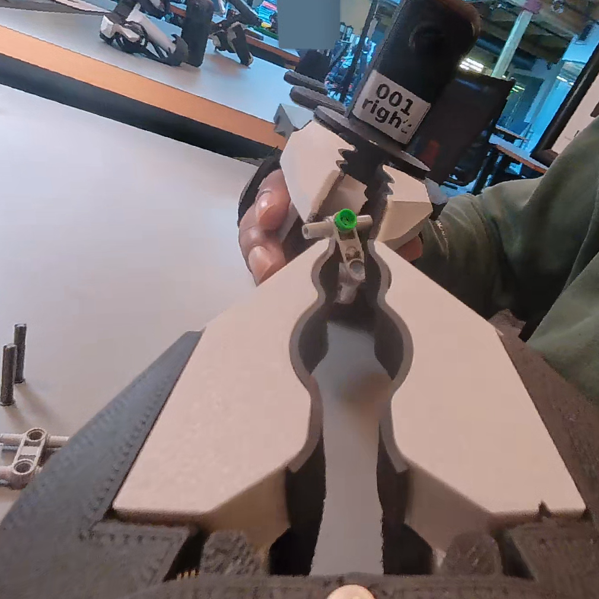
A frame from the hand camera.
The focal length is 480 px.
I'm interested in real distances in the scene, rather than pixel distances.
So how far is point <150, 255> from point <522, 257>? From point <150, 255> to point <522, 257> it is 31.3 centimetres.
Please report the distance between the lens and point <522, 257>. From the lens, point <522, 257> is about 40.4 centimetres away.
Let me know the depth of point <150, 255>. From the viewpoint of this photo, point <150, 255> is 38.4 centimetres away.
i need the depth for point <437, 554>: Measured from the camera, point <437, 554> is 7.5 centimetres away.
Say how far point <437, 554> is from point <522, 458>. The distance separating point <437, 554> and point <522, 458> is roughly 2.1 centimetres.
